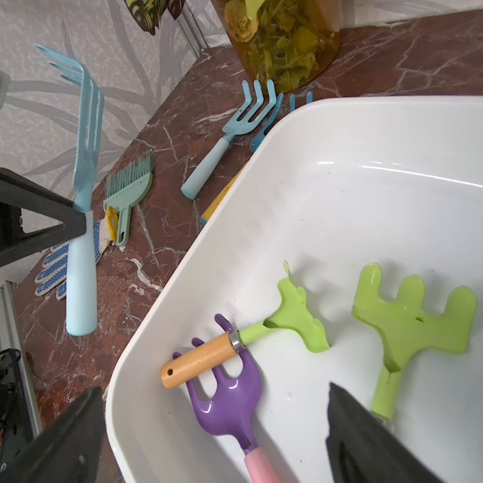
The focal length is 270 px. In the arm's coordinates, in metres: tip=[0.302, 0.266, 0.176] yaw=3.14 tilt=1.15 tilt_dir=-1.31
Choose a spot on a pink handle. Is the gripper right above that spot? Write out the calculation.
Pink handle: at (256, 460)
Where the gripper would land: (318, 426)
Gap right in the image ≈ -0.045 m
Gap up in the image ≈ -0.020 m
Image right, in the arm's axes = (cos(yaw), sin(yaw)) = (cos(3.14), sin(3.14)) = (-1.000, 0.002)
Image up, in the arm's axes = (-sin(yaw), cos(yaw)) = (-0.002, -1.000)
Move = gap right · image right + gap up · image up = -0.045 · (-1.000, 0.002) + (-0.020) · (-0.002, -1.000) = (0.045, 0.020) m
New position = tip + move = (0.302, 0.266) + (0.045, 0.020) = (0.347, 0.286) m
Distance to move = √(0.045² + 0.020²) = 0.049 m
Lined up (within 0.02 m)? 0.049 ≥ 0.02, so no
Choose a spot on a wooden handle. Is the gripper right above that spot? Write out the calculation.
Wooden handle: at (213, 353)
Where the gripper would land: (318, 426)
Gap right in the image ≈ -0.078 m
Gap up in the image ≈ 0.055 m
Image right, in the arm's axes = (cos(yaw), sin(yaw)) = (cos(3.14), sin(3.14)) = (-1.000, 0.002)
Image up, in the arm's axes = (-sin(yaw), cos(yaw)) = (-0.002, -1.000)
Move = gap right · image right + gap up · image up = -0.078 · (-1.000, 0.002) + 0.055 · (-0.002, -1.000) = (0.078, -0.055) m
New position = tip + move = (0.302, 0.266) + (0.078, -0.055) = (0.380, 0.211) m
Distance to move = √(0.078² + (-0.055)²) = 0.095 m
Lined up (within 0.02 m)? 0.095 ≥ 0.02, so no
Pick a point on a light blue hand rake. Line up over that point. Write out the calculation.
Light blue hand rake: at (90, 129)
Where the gripper would land: (318, 426)
Gap right in the image ≈ -0.090 m
Gap up in the image ≈ 0.172 m
Image right, in the arm's axes = (cos(yaw), sin(yaw)) = (cos(3.14), sin(3.14)) = (-1.000, 0.002)
Image up, in the arm's axes = (-sin(yaw), cos(yaw)) = (-0.002, -1.000)
Move = gap right · image right + gap up · image up = -0.090 · (-1.000, 0.002) + 0.172 · (-0.002, -1.000) = (0.090, -0.172) m
New position = tip + move = (0.302, 0.266) + (0.090, -0.172) = (0.392, 0.094) m
Distance to move = √(0.090² + (-0.172)²) = 0.194 m
Already lined up (within 0.02 m)? 0.194 ≥ 0.02, so no
